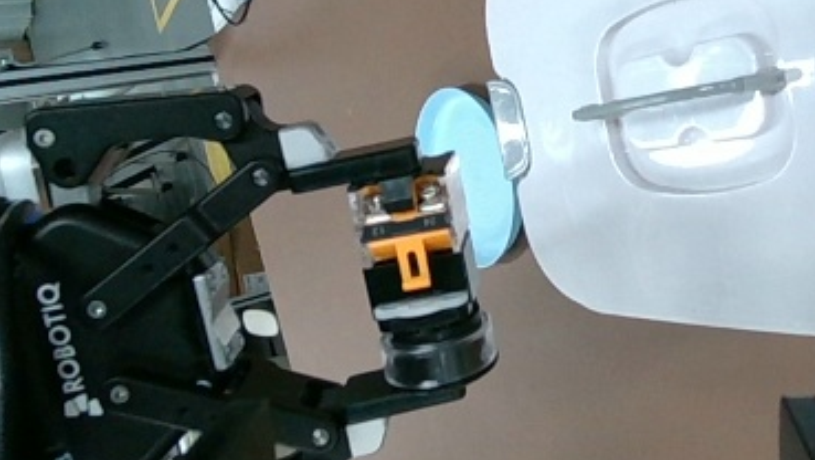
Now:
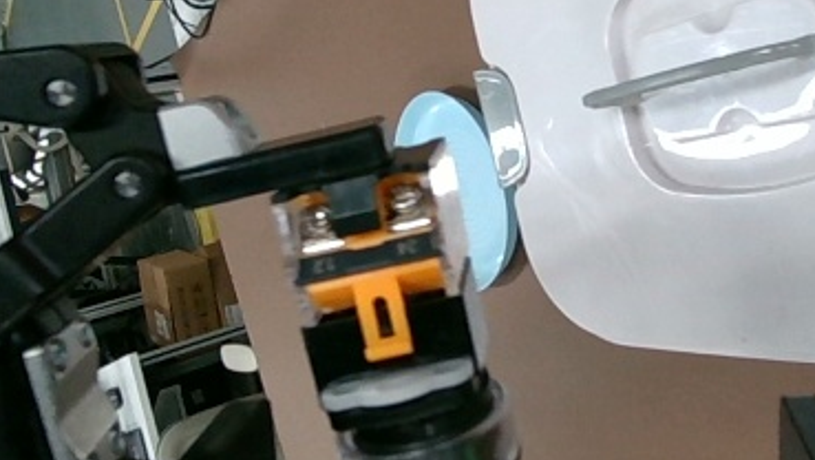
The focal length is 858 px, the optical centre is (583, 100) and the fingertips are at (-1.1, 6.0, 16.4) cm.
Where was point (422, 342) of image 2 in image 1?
[436, 280]
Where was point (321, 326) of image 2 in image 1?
[375, 268]
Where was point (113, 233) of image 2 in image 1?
[248, 206]
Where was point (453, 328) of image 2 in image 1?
[457, 272]
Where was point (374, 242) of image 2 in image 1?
[409, 217]
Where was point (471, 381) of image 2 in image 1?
[466, 305]
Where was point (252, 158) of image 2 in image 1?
[335, 162]
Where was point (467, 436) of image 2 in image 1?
[463, 341]
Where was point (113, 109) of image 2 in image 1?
[251, 130]
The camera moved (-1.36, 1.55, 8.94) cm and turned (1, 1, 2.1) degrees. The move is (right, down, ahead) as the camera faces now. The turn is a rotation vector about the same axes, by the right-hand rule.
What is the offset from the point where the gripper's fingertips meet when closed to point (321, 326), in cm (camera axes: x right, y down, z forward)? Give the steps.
In image 1: (375, 268)
Lens distortion: small
Corrected for the turn = (375, 268) rotated by (-1, -1, -2.1) degrees = (365, 292)
Parallax in x = 365 - 321 = 44 px
Pixels from centre = 365 - 583 = -218 px
Depth = (focal length * move right - pixels from centre * move ahead) / parallax = (858 * (-1.36) - (-218) * 8.94) / 44 = (-1166.88 - (-1948.92)) / 44 = 782.04 / 44 = 17.8 cm
Right of the camera = (x - centre x) * depth / focal length = (321 - 583) * 17.8 / 858 = -5.4 cm
Down from the camera = (y - centre y) * depth / focal length = (326 - 100) * 17.8 / 858 = 4.7 cm
Offset = (right, down, depth) - fingertips = (-5.4, 4.7, 17.8) - (-1.1, 6.0, 16.4) = (-4.3, -1.3, 1.4) cm
Would closing now pinch that exact spot? no
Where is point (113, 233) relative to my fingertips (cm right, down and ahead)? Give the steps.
In image 1: (248, 206)
Lens distortion: small
Corrected for the turn = (248, 206) rotated by (-1, -1, -2.1) degrees = (234, 235)
Parallax in x = 234 - 113 = 121 px
Pixels from centre = 234 - 583 = -349 px
Depth = (focal length * move right - pixels from centre * move ahead) / parallax = (858 * (-1.36) - (-349) * 8.94) / 121 = (-1166.88 - (-3120.06)) / 121 = 1953.18 / 121 = 16.1 cm
Right of the camera = (x - centre x) * depth / focal length = (113 - 583) * 16.1 / 858 = -8.8 cm
Down from the camera = (y - centre y) * depth / focal length = (233 - 100) * 16.1 / 858 = 2.5 cm
Offset = (right, down, depth) - fingertips = (-8.8, 2.5, 16.1) - (-1.1, 6.0, 16.4) = (-7.7, -3.5, -0.3) cm
Would closing now pinch that exact spot? no
